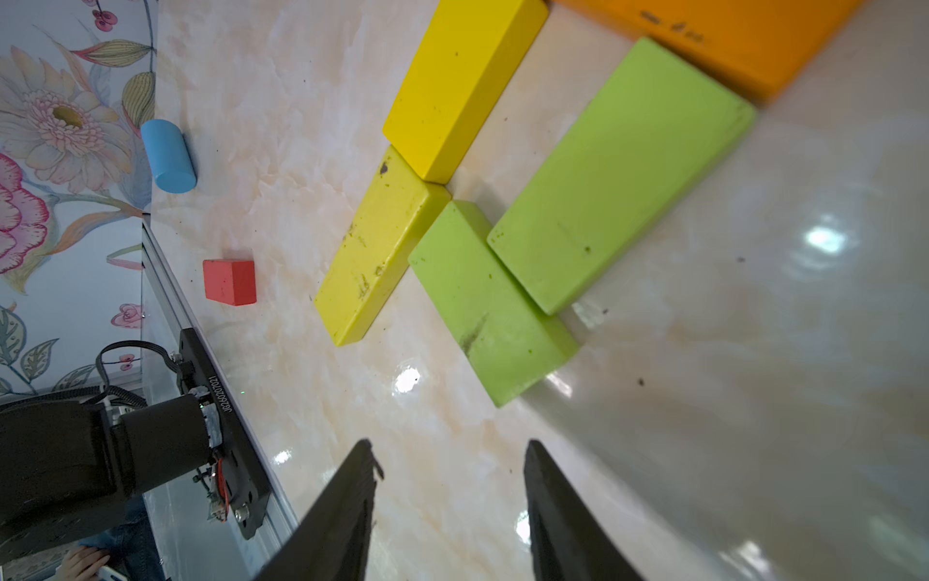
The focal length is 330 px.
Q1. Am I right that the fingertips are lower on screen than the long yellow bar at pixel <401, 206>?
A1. yes

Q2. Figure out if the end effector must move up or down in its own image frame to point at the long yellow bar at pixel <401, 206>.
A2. up

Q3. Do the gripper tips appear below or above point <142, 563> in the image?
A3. above

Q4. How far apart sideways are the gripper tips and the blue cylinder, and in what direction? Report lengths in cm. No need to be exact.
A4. left by 26 centimetres

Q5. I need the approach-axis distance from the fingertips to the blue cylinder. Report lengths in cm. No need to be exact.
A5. about 24 centimetres

